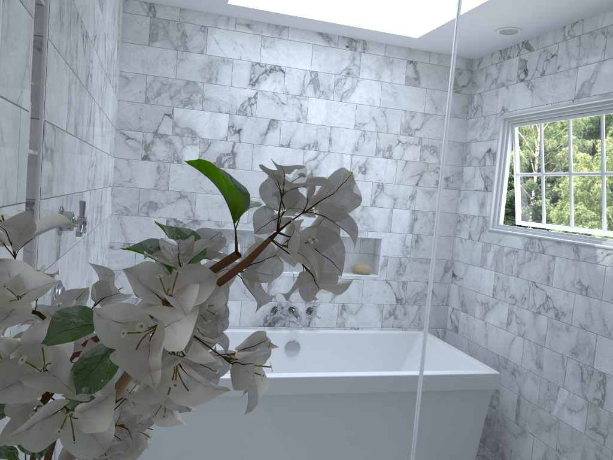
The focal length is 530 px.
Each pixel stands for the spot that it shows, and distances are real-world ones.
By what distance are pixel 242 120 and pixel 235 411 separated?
9.89 feet

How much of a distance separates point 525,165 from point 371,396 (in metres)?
2.67

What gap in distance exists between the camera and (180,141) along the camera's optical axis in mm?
5523

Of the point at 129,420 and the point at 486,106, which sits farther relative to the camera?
the point at 486,106

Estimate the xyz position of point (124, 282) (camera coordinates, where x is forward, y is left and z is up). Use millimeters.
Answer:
(5042, 1725, -497)

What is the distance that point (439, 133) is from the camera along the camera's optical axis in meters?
5.55

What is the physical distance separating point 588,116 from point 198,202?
12.1ft

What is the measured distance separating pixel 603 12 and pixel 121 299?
18.2 ft

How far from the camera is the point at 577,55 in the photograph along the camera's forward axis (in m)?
4.88

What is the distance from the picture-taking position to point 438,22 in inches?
214

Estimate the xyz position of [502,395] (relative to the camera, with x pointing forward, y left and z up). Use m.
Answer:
(3.98, -1.47, -1.24)

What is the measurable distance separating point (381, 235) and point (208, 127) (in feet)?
6.98

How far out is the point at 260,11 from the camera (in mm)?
5677

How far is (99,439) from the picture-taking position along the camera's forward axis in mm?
383

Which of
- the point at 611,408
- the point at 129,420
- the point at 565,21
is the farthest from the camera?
the point at 565,21

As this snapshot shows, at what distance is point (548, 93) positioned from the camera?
196 inches

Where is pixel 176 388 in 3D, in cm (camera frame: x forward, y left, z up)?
(35, 9, -10)

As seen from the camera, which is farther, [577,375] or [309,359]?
[309,359]

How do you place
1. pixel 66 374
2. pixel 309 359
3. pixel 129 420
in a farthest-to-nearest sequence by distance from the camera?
pixel 309 359 > pixel 129 420 > pixel 66 374

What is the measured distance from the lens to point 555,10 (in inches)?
194

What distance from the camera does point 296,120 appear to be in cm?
562

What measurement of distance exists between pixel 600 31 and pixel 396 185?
7.46 ft

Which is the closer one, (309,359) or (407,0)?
(309,359)
